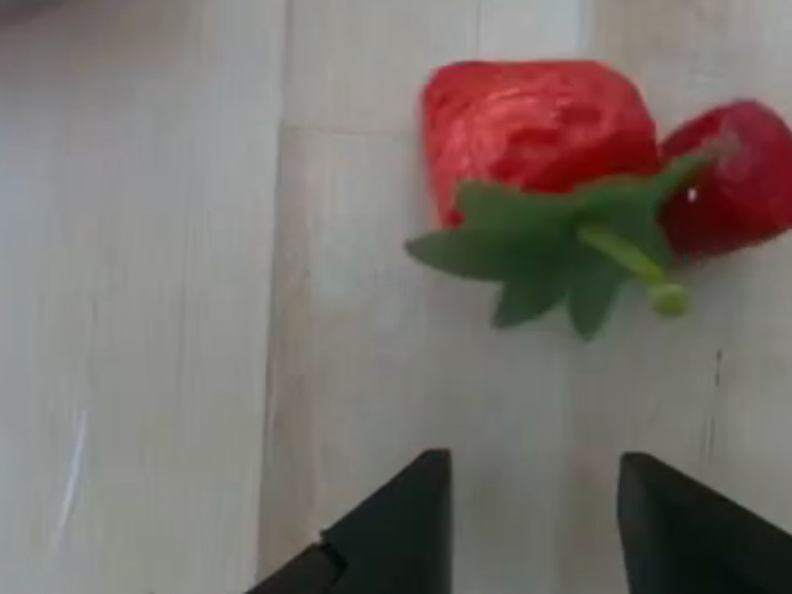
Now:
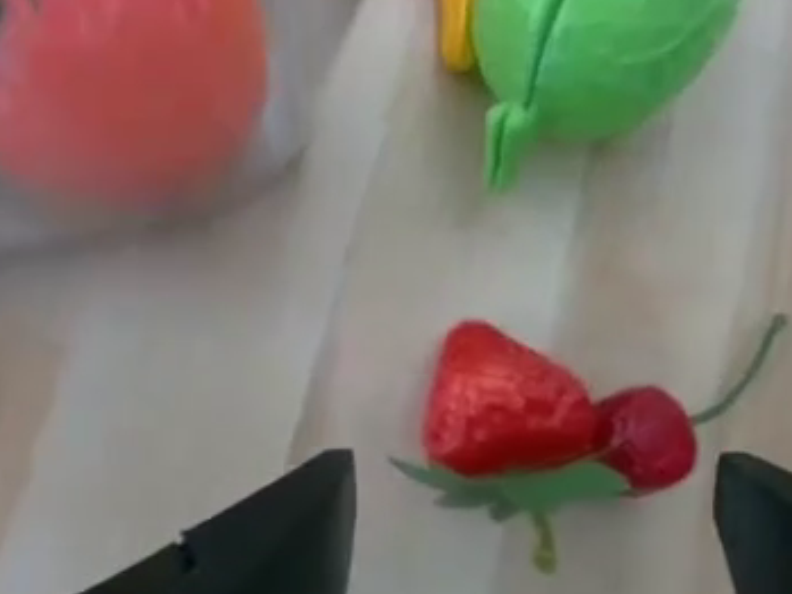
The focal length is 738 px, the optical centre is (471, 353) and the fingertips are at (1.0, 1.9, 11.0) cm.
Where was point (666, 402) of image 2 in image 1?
[763, 120]
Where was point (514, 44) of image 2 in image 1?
out of view
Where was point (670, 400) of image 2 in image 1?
[768, 115]
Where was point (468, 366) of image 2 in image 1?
[469, 105]
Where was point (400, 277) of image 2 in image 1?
[357, 25]
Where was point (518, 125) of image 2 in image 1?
out of view
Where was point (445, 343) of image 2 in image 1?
[433, 91]
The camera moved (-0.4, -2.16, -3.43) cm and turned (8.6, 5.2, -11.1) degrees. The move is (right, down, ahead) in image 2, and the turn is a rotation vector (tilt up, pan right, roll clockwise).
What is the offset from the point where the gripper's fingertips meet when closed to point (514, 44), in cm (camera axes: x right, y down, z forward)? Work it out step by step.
Match in image 1: out of view, so can't triangulate
Depth by eye ≈ 13.3 cm
Right of the camera = (x − centre x) × depth ÷ focal length = (514 − 471) × 13.3 ÷ 738 = 0.8 cm
Down from the camera = (y − centre y) × depth ÷ focal length = (44 − 353) × 13.3 ÷ 738 = -5.6 cm
From the fingertips = (right, down, depth) − fingertips = (0.8, -5.6, 13.3) − (1.0, 1.9, 11.0) = (-0.2, -7.5, 2.3) cm
Between the fingers? no
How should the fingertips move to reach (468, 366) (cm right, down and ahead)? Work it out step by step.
Match in image 1: (469, 105)
Lens distortion: small
With the camera's turn undone = (469, 105) rotated by (-8.6, -5.2, 11.1) degrees = (439, 220)
Parallax in y = 220 − 366 = -146 px
Pixels from centre = 220 − 353 = -133 px
Depth = (focal length × move down − pixels from centre × move ahead) ÷ parallax = (738 × (-2.16) − (-133) × (-3.43)) ÷ (-146) = (-1594.08 − 456.19) ÷ (-146) = -2050.27 ÷ (-146) = 14.0 cm
Right of the camera = (x − centre x) × depth ÷ focal length = (468 − 471) × 14.0 ÷ 738 = -0.1 cm
Down from the camera = (y − centre y) × depth ÷ focal length = (366 − 353) × 14.0 ÷ 738 = 0.2 cm
From the fingertips = (right, down, depth) − fingertips = (-0.1, 0.2, 14.0) − (1.0, 1.9, 11.0) = (-1.1, -1.7, 3.0) cm
Between the fingers? no
